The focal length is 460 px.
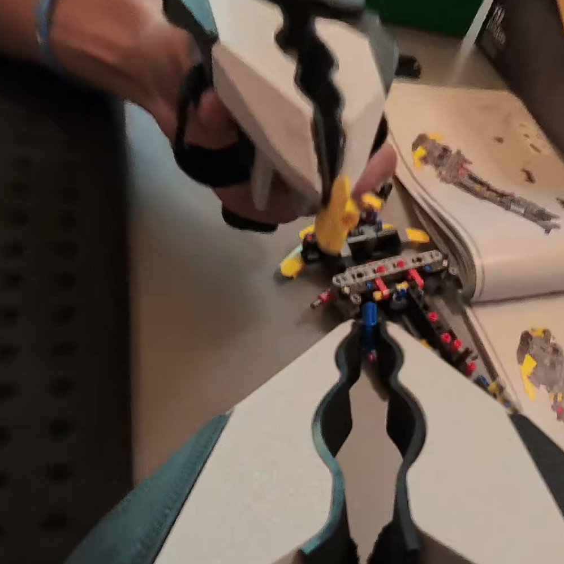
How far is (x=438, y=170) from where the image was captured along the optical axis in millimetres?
411

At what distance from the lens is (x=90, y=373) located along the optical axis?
0.802ft

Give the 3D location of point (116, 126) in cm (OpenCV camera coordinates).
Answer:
(-10.3, -9.6, 36.5)

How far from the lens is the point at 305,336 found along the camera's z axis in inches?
11.55

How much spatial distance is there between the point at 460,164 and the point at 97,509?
38.8cm

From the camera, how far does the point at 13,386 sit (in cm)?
23.6

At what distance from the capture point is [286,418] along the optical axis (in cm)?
9.2

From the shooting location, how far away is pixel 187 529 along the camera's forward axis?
7.0cm

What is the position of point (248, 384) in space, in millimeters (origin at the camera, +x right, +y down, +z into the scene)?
(-17, 62, 269)

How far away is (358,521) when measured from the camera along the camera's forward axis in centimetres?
22.1

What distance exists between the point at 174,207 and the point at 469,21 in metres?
0.432

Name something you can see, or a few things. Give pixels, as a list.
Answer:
- short blue pin [368, 318]

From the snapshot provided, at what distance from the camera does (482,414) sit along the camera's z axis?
8.5 centimetres
